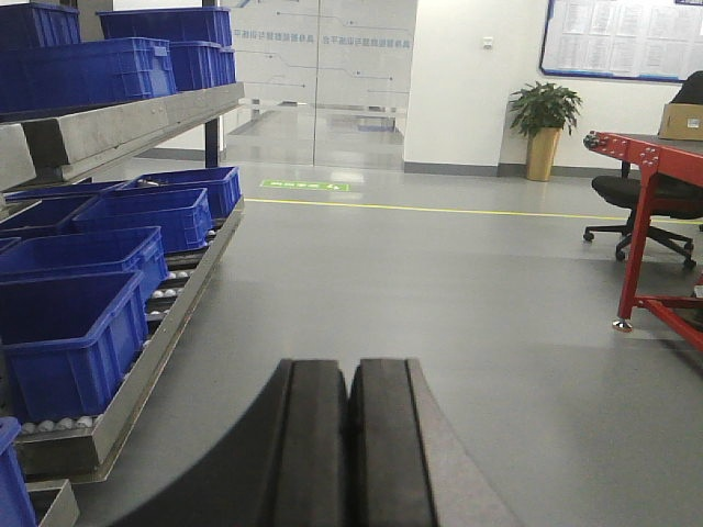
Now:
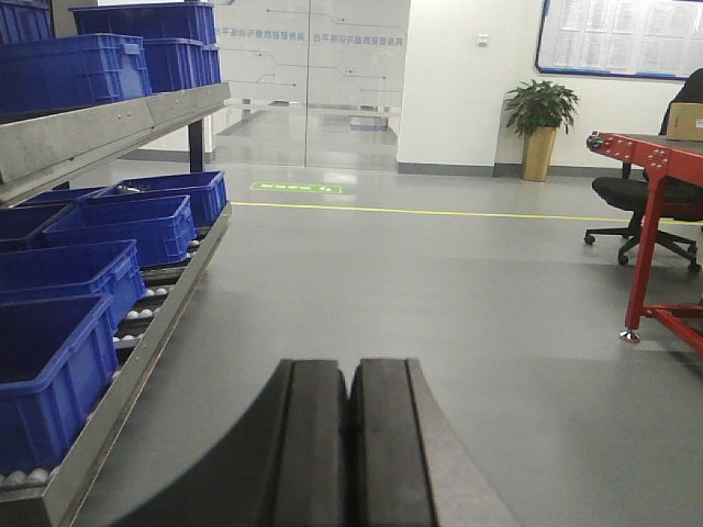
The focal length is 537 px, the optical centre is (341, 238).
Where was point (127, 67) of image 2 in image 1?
[156, 68]
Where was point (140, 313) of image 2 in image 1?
[164, 293]
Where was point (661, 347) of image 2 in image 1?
[652, 335]
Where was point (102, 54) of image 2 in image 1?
[136, 55]
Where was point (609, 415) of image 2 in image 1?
[598, 395]
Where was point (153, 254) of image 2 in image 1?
[174, 241]
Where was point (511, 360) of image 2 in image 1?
[508, 345]
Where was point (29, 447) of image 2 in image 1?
[77, 397]
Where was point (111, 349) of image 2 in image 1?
[143, 320]
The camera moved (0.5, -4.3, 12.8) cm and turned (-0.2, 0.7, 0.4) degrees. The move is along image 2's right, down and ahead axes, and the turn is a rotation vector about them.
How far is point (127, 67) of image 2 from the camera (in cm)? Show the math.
Match in image 1: (156, 68)
Lens distortion: small
Without the rotation = (156, 68) rotated by (0.2, -0.7, -0.4) degrees = (147, 67)
Disparity in x = 147 − 127 = 20 px
Pixels from centre = 147 − 341 = -194 px
Depth = (focal length × move right − pixels from centre × move ahead) ÷ disparity = (537 × 0.5 − (-194) × 12.8) ÷ 20 = (268.5 − (-2483.2)) ÷ 20 = 2751.7 ÷ 20 = 137.6 cm
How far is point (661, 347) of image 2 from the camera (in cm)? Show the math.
Match in image 1: (652, 335)
Lens distortion: small
Without the rotation = (652, 335) rotated by (0.2, -0.7, -0.4) degrees = (644, 330)
Disparity in x = 644 − 661 = -17 px
Pixels from centre = 644 − 341 = 303 px
Depth = (focal length × move right − pixels from centre × move ahead) ÷ disparity = (537 × 0.5 − 303 × 12.8) ÷ (-17) = (268.5 − 3878.4) ÷ (-17) = -3609.9 ÷ (-17) = 212.3 cm
